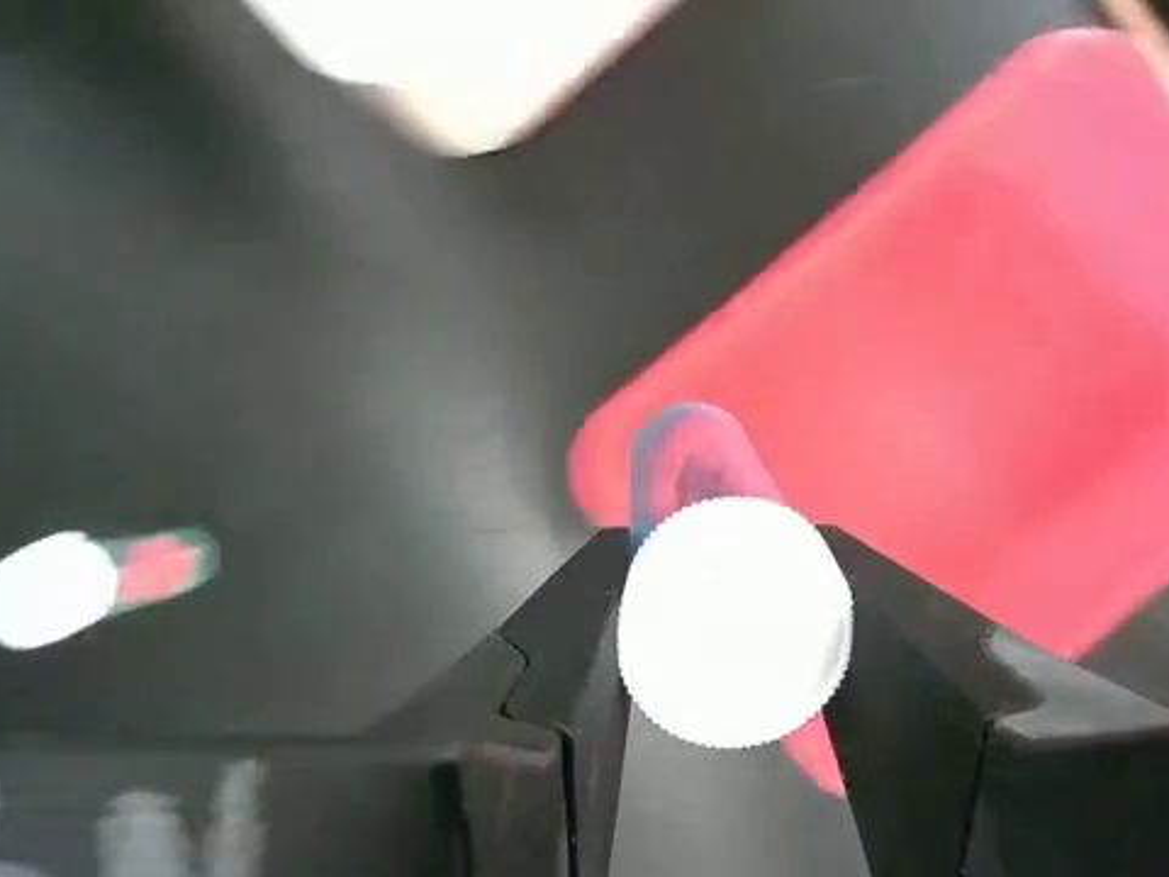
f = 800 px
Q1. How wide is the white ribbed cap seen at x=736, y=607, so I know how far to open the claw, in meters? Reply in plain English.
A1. The real-world width of the white ribbed cap seen at x=736, y=607 is close to 0.025 m.

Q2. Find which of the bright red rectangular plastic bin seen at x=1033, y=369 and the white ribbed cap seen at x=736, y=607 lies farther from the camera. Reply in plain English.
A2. Measured from the camera, the farther of the bright red rectangular plastic bin seen at x=1033, y=369 and the white ribbed cap seen at x=736, y=607 is the bright red rectangular plastic bin.

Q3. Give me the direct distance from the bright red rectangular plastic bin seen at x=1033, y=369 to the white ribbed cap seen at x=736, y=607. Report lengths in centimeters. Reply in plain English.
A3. The direct distance between the bright red rectangular plastic bin seen at x=1033, y=369 and the white ribbed cap seen at x=736, y=607 works out to 21.9 cm.

